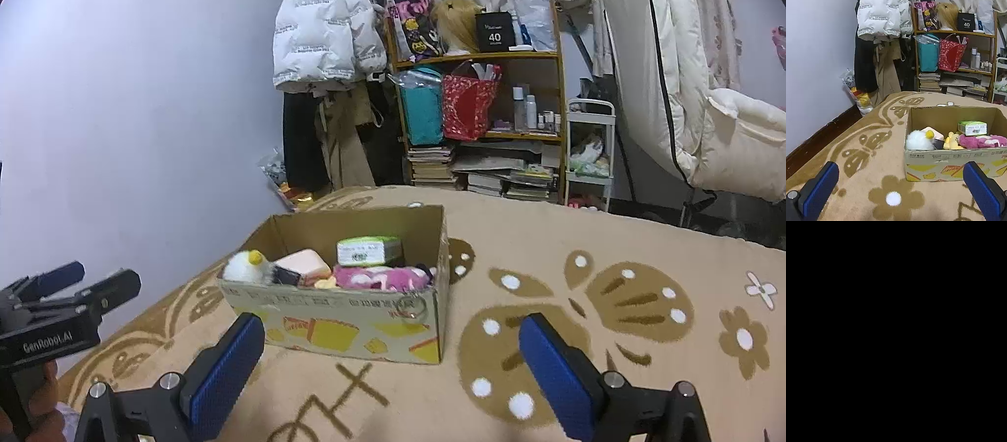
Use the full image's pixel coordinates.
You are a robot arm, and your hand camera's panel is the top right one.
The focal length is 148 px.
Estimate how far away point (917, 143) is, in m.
0.26
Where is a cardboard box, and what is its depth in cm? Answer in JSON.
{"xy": [953, 167], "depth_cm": 26.9}
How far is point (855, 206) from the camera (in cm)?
25.7
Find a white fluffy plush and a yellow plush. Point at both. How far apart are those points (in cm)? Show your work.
White fluffy plush: at (917, 140), depth ≈ 26.4 cm
Yellow plush: at (952, 142), depth ≈ 32.7 cm
Gap across the image ≈ 9.1 cm
Depth gap = 32.7 - 26.4 = 6.3 cm
Straight-line distance = √(gap across the image² + depth gap²) = √(9.1² + 6.3²) = 11.1 cm
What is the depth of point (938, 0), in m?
0.97
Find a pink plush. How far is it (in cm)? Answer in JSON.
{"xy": [984, 141], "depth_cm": 25.9}
